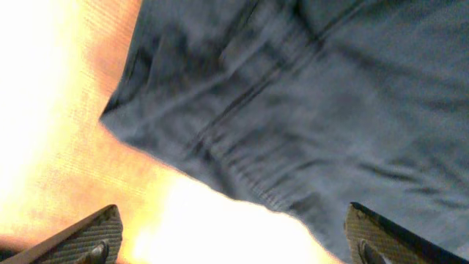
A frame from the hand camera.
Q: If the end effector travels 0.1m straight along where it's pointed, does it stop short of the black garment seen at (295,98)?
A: no
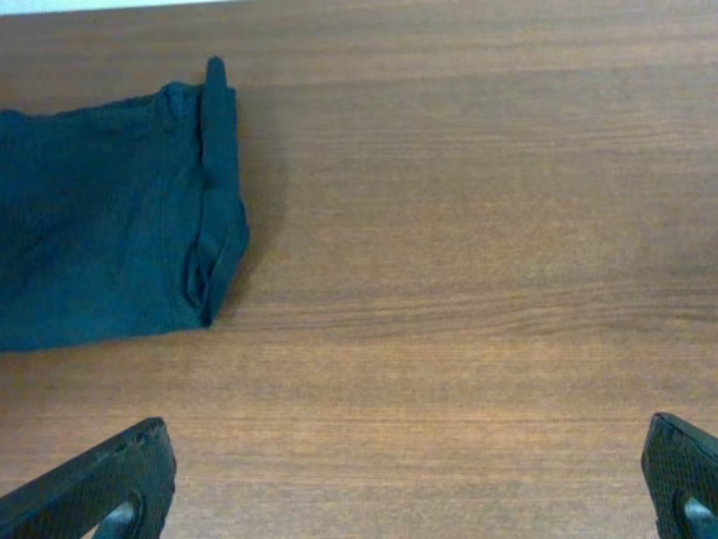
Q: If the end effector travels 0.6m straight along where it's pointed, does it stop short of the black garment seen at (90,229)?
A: no
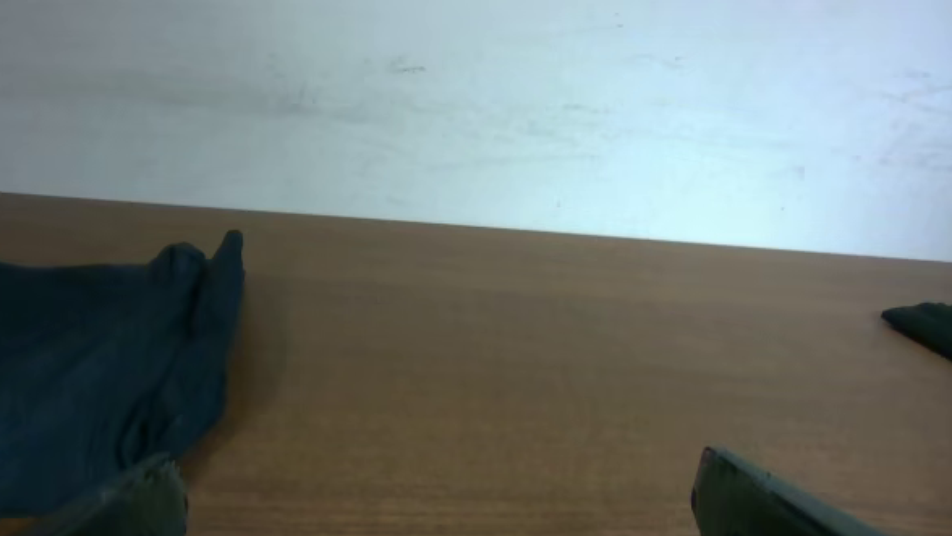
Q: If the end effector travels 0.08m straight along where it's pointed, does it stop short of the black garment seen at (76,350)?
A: yes
